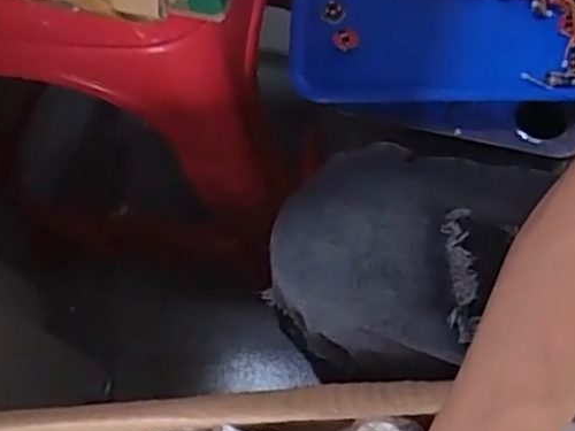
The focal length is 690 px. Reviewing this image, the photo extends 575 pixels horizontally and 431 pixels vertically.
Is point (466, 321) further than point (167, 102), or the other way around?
point (167, 102)

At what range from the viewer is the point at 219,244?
73.8 centimetres

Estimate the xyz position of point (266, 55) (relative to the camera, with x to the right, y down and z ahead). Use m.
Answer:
(-0.027, -0.225, 0.990)

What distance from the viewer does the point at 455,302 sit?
34.7cm

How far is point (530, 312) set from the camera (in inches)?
11.23

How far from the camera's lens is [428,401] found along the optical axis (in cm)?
34.5

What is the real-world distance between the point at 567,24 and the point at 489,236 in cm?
30.4

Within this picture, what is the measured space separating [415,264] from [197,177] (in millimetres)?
323

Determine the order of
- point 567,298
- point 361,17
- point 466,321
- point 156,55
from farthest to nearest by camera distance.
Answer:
point 361,17 → point 156,55 → point 466,321 → point 567,298

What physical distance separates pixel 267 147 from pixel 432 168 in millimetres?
274

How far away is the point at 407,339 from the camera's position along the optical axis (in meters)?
0.34

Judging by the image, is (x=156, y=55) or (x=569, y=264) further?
(x=156, y=55)

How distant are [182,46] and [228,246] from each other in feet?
0.91

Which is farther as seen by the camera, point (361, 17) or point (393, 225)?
point (361, 17)

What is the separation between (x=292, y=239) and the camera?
0.38m

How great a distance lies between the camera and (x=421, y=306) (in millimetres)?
343

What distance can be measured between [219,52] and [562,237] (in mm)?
294

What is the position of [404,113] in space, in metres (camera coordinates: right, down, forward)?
(0.093, -0.082, 0.546)

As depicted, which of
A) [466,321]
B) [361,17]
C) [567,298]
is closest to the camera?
[567,298]

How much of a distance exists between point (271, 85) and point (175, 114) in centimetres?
45.5

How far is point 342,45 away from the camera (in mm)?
576

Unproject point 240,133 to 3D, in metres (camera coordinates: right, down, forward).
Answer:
(-0.036, -0.068, 0.591)

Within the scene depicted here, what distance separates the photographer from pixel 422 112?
543mm
